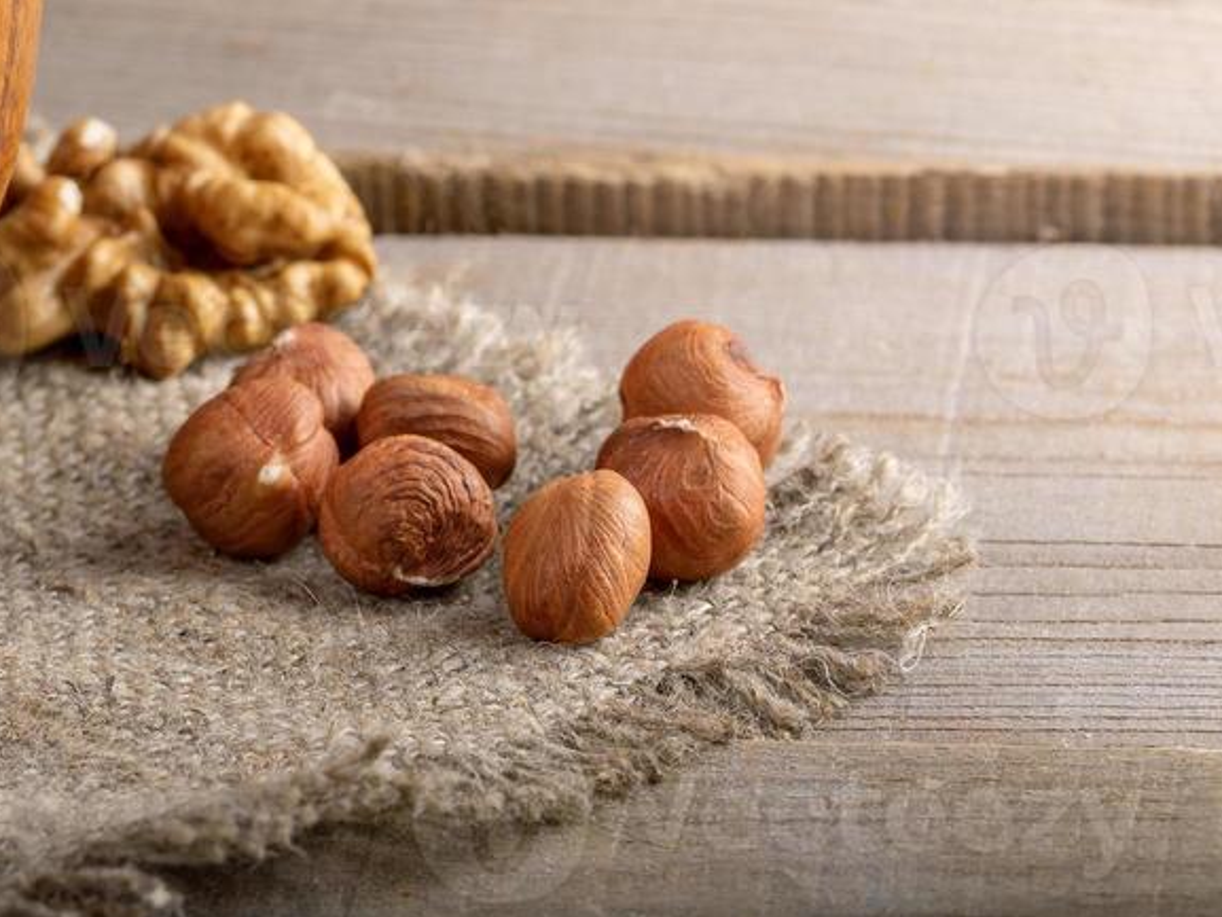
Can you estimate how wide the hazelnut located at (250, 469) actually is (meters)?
0.015 m.

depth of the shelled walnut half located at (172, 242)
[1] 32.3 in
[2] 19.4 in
2

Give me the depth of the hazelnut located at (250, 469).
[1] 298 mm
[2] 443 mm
2

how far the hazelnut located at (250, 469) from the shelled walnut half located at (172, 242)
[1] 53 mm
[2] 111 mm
1

